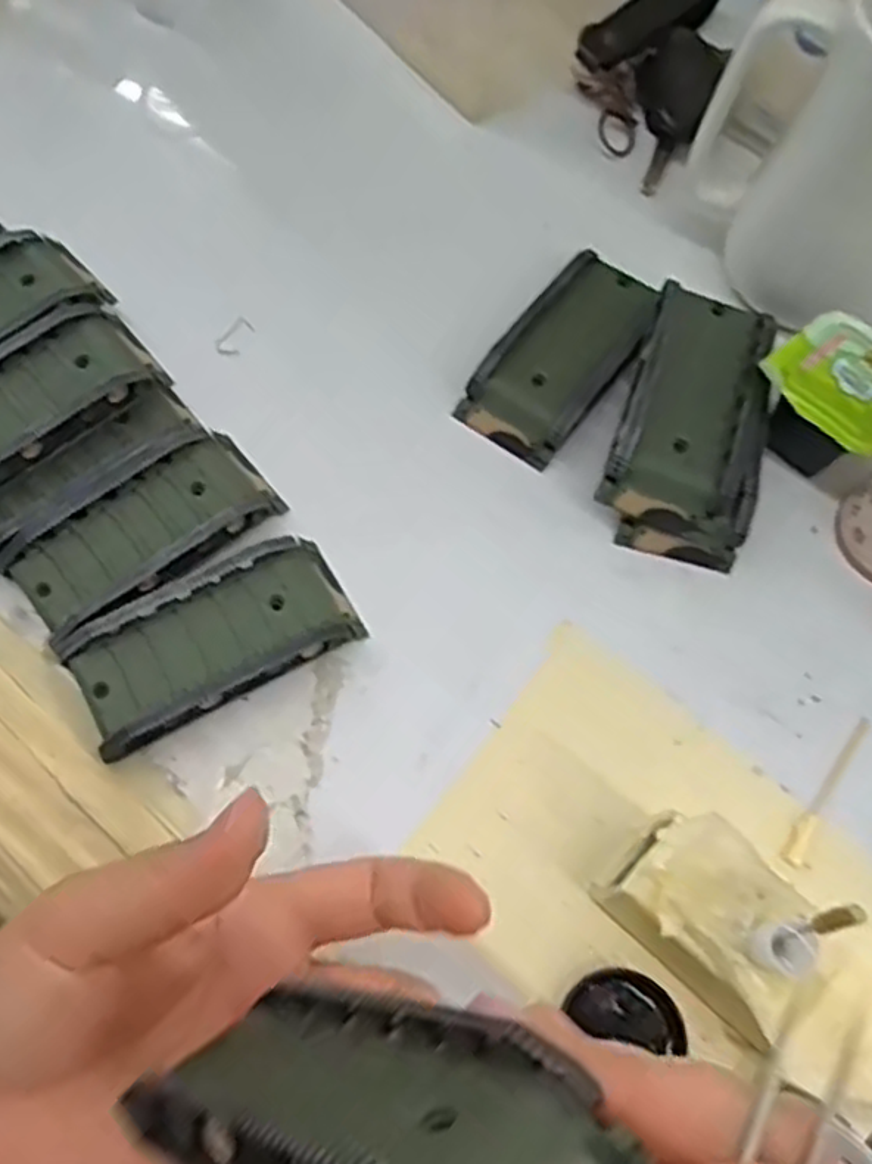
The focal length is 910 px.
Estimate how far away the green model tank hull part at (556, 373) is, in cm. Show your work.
Edges: (627, 273), (493, 441)
Physical span ≈ 8.6 cm
Span in pixels = √((627 - 493)² + (441 - 273)²) = 215 px
Distance from the camera = focal length × physical span / span in pixels = 910 × 8.6 / 215 = 36.4 cm
